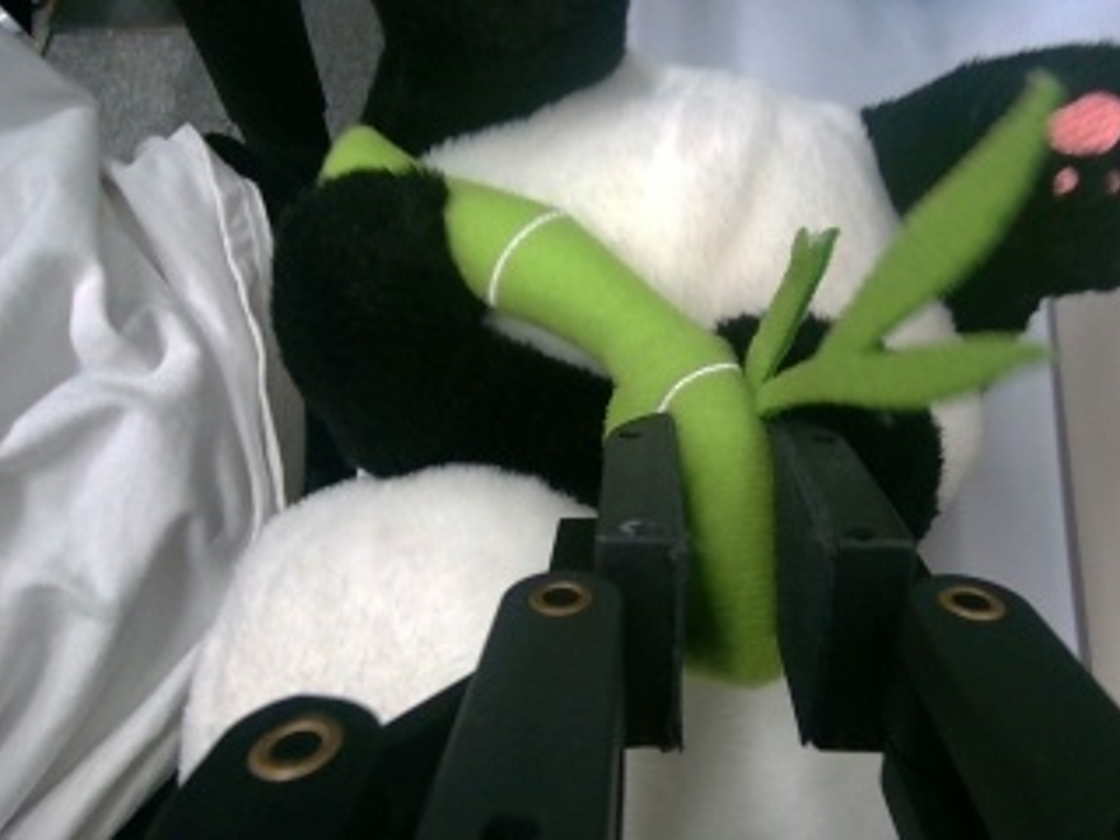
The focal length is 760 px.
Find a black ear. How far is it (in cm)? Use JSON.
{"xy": [488, 61], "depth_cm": 13.8}
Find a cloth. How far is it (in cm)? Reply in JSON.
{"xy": [99, 411], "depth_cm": 25.3}
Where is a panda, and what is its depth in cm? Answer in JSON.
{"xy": [691, 162], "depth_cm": 13.7}
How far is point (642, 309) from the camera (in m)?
0.115
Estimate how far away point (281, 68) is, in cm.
44.2
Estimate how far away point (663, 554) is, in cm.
7.3
